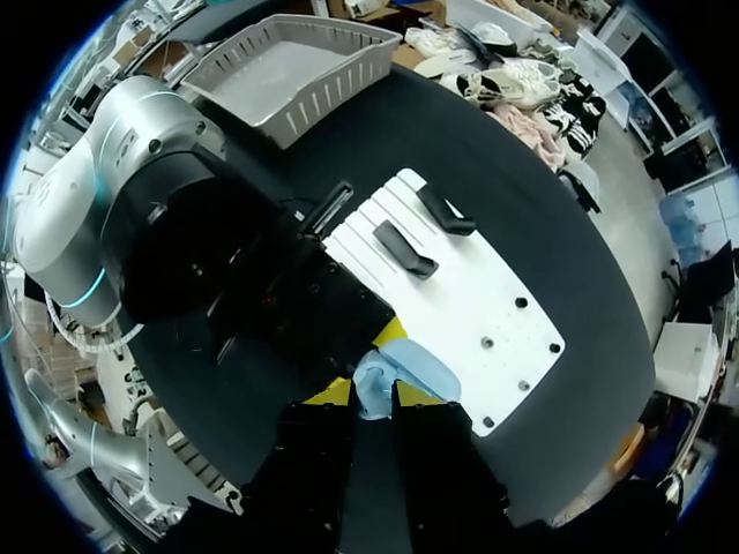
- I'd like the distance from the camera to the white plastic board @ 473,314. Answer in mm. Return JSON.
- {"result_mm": 243}
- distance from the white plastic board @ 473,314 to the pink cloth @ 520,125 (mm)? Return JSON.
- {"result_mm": 547}
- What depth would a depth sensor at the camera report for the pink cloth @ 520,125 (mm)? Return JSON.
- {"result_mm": 429}
